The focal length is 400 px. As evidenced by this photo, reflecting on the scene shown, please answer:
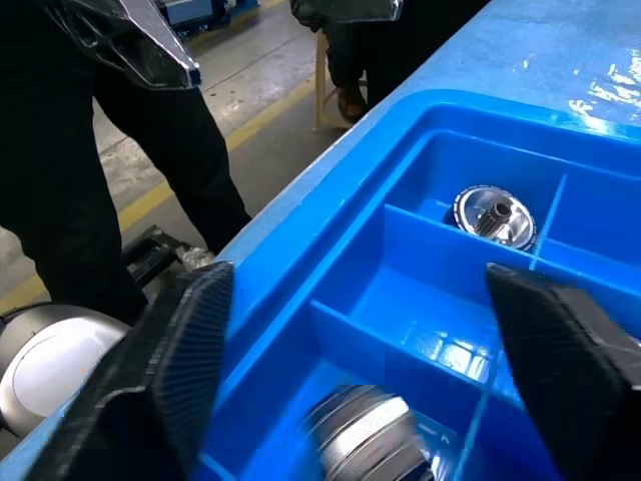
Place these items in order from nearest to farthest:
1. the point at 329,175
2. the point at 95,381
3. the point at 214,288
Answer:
the point at 95,381 → the point at 214,288 → the point at 329,175

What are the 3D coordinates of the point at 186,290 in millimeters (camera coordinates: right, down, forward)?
(-26, 10, 79)

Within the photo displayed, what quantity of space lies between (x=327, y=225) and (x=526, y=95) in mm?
217

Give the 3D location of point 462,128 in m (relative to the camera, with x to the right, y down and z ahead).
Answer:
(0.057, -0.044, 0.155)

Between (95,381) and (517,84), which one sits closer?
(95,381)

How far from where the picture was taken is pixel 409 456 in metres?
0.097

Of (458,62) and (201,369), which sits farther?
(458,62)

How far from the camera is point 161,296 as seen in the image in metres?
0.078

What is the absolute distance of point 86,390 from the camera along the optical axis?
61 millimetres

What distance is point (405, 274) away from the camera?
158 mm

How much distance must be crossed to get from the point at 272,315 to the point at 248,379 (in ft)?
0.058

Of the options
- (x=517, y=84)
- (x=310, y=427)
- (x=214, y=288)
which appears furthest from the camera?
(x=517, y=84)

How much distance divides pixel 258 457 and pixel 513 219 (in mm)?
121

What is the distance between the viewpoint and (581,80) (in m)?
0.274

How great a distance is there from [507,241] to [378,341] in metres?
0.070

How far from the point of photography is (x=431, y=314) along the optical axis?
0.148 metres

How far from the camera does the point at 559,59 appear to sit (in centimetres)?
30.0

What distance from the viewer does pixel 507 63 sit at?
0.299 metres

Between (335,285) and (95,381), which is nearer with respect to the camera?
(95,381)

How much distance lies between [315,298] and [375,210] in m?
0.040

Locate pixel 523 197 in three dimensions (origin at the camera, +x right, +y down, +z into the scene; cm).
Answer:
(8.2, -1.7, 15.6)

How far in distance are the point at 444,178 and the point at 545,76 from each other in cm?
18.0

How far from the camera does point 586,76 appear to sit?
27.7cm
